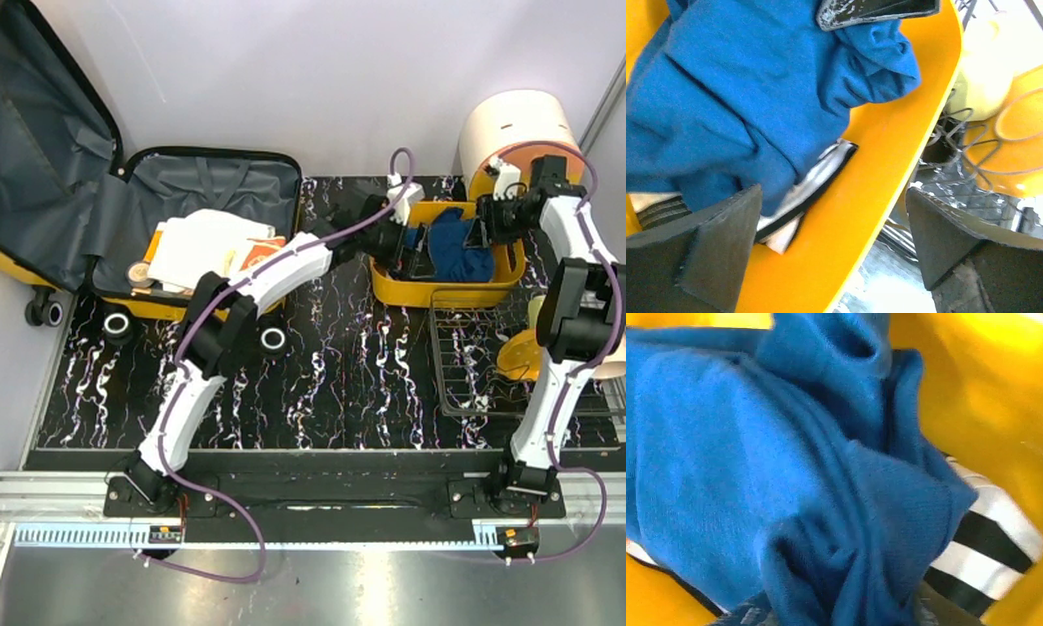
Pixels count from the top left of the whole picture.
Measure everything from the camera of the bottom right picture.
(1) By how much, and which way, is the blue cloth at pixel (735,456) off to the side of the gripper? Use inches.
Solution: It comes to 1.5 in left.
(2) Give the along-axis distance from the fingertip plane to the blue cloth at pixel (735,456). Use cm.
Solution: Estimated 1.5 cm.
